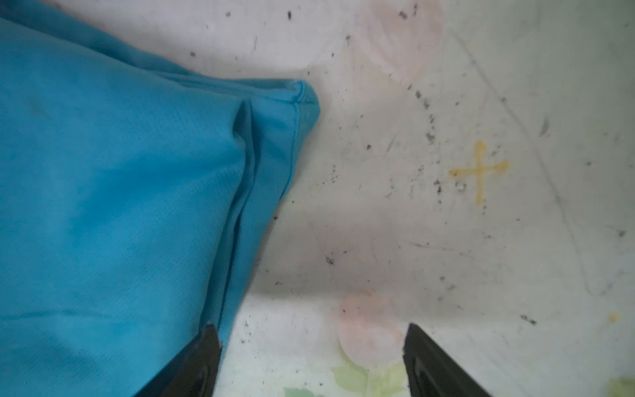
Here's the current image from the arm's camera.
Operator: How far ahead of the fingertips, along the gripper's axis, is the cloth at (148, 154)?
Robot: 1.9 centimeters
Operator: Is the tool tip left of the cloth at (148, 154)?
Robot: No
Operator: Based on the wrist camera, what up or down move of the end effector aligns it with the cloth at (148, 154)?
Robot: Up by 6.8 centimeters
